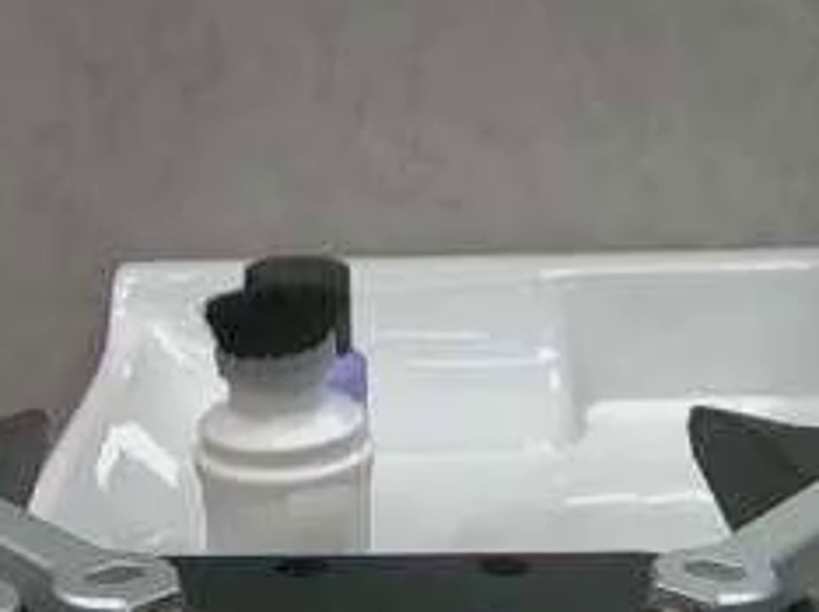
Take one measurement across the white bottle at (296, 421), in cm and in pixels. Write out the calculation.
Actual size ~ 3.5 cm
Edge pixels: (204, 421), (365, 421)
Size in the image = 365 - 204 = 161 px
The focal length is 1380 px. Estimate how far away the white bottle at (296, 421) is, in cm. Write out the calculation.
Depth = focal length * actual size / size in the image = 1380 * 3.5 / 161 = 30.0 cm
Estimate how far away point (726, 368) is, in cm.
65.5
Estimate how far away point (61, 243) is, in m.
0.685
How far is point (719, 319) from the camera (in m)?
0.656
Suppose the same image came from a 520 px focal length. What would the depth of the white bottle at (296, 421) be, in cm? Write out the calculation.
Depth = focal length * actual size / size in the image = 520 * 3.5 / 161 = 11.3 cm
